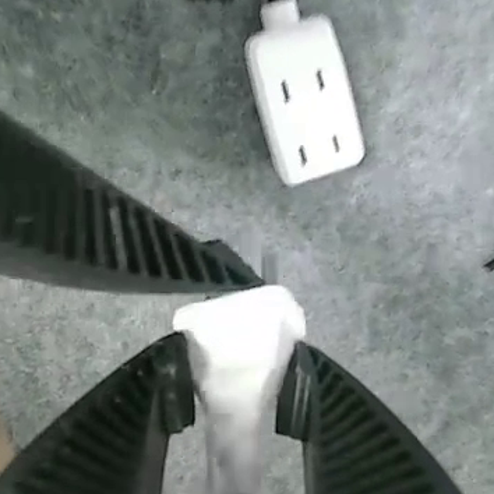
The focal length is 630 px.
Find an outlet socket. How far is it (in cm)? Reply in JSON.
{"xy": [302, 95], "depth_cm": 20.4}
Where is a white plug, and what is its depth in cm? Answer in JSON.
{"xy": [236, 323], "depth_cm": 11.4}
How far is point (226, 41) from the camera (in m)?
0.21
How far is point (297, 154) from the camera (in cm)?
21.1
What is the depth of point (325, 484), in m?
0.09
